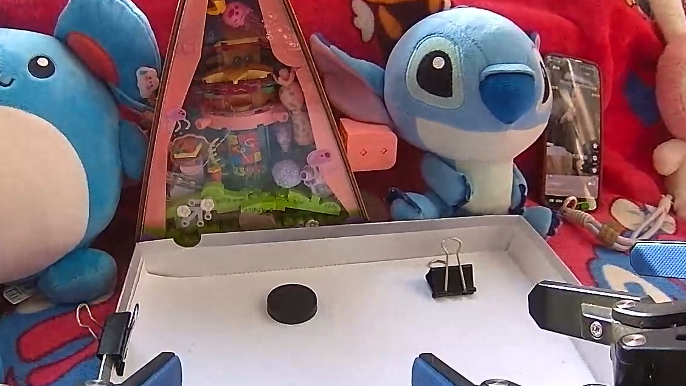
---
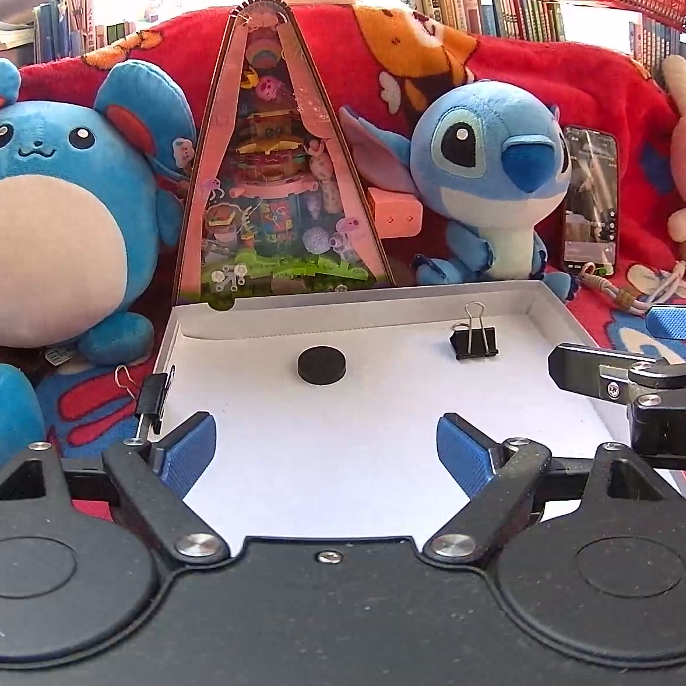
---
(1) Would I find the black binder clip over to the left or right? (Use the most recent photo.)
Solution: right
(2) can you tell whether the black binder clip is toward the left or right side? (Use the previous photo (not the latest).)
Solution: right
